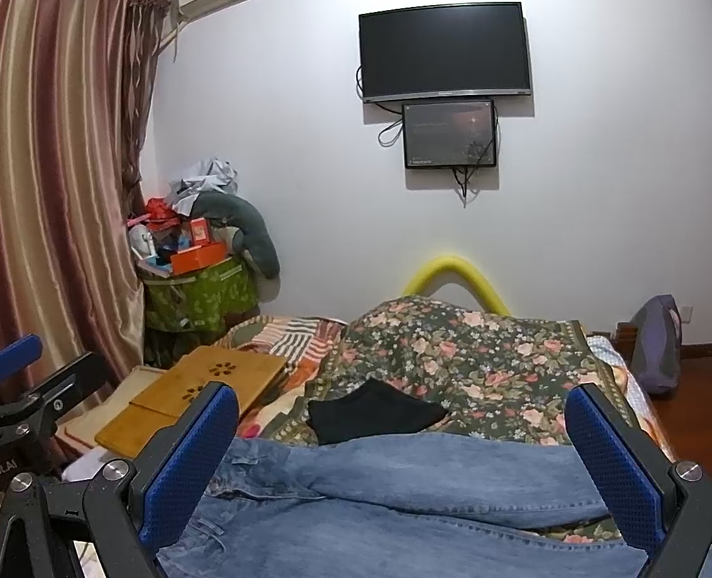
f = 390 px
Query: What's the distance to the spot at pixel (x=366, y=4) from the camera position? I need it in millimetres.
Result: Approx. 1495 millimetres.
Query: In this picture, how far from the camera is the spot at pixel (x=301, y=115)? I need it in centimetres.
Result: Approx. 177.1 centimetres.
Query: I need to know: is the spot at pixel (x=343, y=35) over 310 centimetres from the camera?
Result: Nope.
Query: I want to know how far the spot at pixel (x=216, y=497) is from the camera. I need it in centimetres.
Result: Approx. 51.4 centimetres.
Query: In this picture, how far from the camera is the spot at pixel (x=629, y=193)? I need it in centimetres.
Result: Approx. 140.2 centimetres.
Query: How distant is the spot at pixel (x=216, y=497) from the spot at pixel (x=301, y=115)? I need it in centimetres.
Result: Approx. 170.8 centimetres.
